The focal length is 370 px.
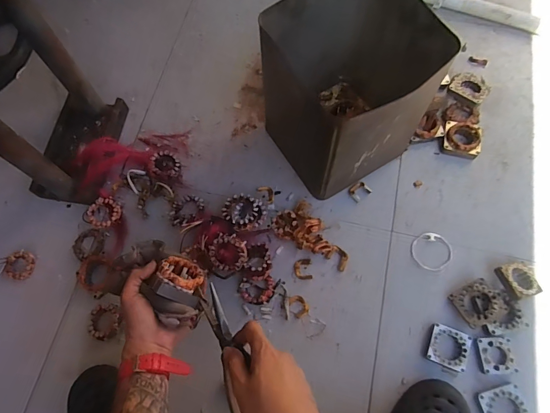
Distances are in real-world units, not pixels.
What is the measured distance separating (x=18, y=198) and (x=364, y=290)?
0.757 meters

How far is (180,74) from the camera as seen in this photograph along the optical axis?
2.968 feet

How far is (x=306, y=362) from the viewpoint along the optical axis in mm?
677

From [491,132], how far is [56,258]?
0.983 metres

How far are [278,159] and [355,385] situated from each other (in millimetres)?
476

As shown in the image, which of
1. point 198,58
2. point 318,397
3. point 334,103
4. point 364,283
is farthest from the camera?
point 198,58

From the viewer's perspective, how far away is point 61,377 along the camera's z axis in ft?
2.164

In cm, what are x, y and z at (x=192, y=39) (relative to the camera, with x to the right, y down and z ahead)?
(-21.2, -42.6, 94.2)

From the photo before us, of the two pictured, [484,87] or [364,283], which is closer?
[364,283]

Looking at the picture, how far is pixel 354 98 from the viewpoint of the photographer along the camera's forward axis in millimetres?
859

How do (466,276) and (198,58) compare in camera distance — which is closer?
(466,276)

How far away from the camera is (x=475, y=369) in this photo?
663mm

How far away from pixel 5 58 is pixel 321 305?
3.103 feet

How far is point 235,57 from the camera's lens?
3.031 feet

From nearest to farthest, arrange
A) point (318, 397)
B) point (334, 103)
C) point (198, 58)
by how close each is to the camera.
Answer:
point (318, 397) → point (334, 103) → point (198, 58)

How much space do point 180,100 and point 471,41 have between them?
0.735 metres

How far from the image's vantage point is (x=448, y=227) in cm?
77.5

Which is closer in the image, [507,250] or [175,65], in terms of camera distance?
[507,250]

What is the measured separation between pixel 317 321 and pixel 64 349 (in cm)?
48.0

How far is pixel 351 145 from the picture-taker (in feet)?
1.933

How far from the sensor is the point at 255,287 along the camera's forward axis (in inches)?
27.78

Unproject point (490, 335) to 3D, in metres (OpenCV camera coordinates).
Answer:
(0.389, 0.234, 0.680)

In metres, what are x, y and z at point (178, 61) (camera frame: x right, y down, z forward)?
(-0.243, -0.364, 0.919)
